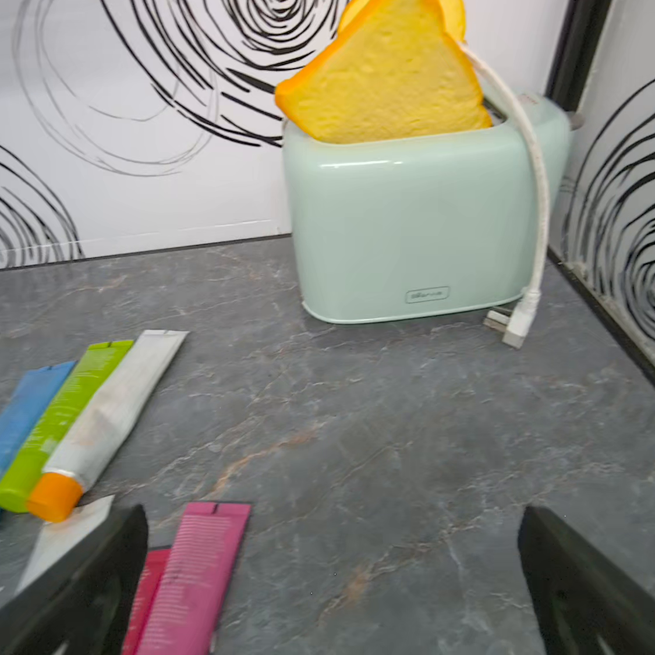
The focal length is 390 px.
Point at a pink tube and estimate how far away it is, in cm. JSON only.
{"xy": [198, 573], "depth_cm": 23.1}
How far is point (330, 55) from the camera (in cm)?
24.4
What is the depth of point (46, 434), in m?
0.297
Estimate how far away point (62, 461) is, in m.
0.275
